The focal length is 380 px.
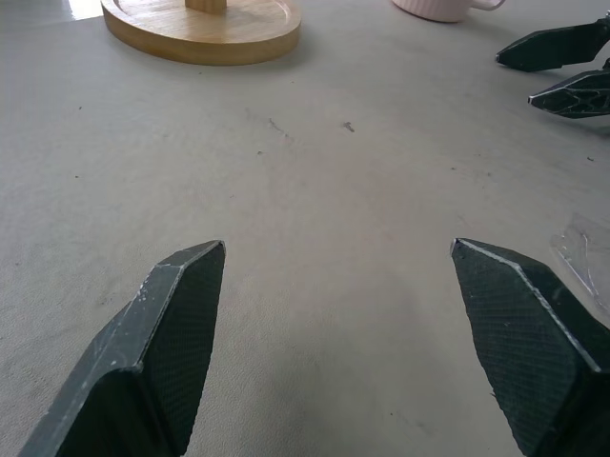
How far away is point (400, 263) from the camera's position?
14.2cm

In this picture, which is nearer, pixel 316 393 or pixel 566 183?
pixel 316 393

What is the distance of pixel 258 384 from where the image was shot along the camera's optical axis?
0.340 ft

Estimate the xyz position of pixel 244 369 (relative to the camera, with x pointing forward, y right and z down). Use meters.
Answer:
(0.106, -0.017, 0.039)

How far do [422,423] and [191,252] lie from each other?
0.076m

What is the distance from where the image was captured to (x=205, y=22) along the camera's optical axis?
23.2 cm

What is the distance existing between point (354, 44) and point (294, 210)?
18.2 centimetres

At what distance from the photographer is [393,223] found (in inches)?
6.14

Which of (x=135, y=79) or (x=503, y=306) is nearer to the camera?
(x=503, y=306)

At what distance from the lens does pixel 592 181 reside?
0.200 meters

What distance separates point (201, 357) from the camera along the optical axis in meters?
0.085

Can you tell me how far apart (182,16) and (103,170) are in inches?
5.44

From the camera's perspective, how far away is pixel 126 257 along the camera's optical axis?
12.5 cm

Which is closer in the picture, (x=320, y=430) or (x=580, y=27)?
(x=320, y=430)

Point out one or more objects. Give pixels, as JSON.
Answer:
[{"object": "loop handle", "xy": [485, 5]}]

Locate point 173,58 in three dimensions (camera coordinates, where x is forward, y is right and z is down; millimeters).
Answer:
(217, -76, -100)

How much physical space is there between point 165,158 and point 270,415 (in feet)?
0.371

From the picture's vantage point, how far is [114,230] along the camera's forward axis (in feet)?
0.430
